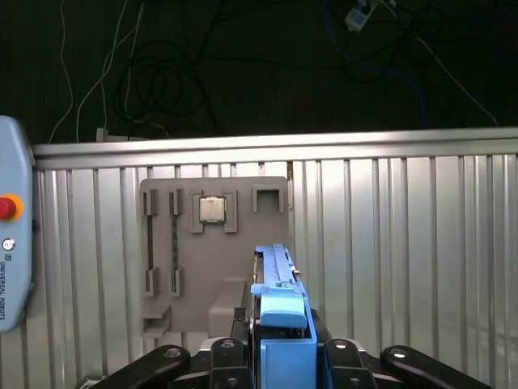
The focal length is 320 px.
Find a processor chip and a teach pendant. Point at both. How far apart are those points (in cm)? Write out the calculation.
Processor chip: at (212, 209), depth ≈ 43.3 cm
Teach pendant: at (12, 235), depth ≈ 42.7 cm
Offset in the image plane ≈ 27.2 cm
Depth offset = 43.3 - 42.7 = 0.6 cm
Distance = sqrt(offset in the image plane^2 + depth offset^2) = sqrt(27.2^2 + 0.6^2) = 27.2 cm
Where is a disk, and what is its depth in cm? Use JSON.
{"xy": [277, 279], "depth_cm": 16.1}
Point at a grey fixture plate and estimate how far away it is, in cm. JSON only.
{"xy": [187, 268], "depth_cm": 44.7}
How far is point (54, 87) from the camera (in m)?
1.297
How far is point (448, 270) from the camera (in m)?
0.447
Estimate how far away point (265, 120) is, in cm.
126.3
